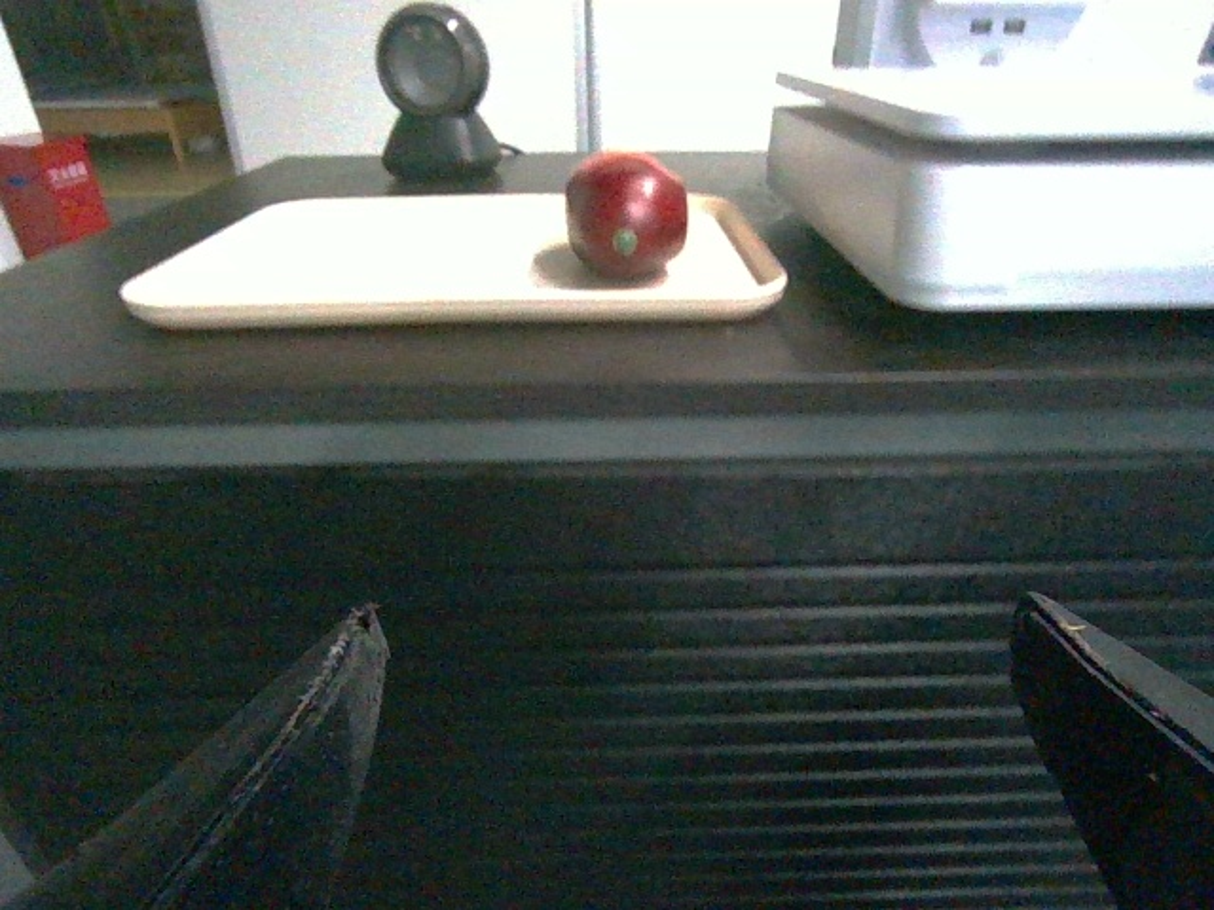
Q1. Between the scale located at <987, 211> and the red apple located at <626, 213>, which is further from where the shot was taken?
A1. The red apple.

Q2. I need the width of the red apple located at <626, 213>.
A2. About 2.3 in.

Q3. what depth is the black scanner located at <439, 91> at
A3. About 25.4 in.

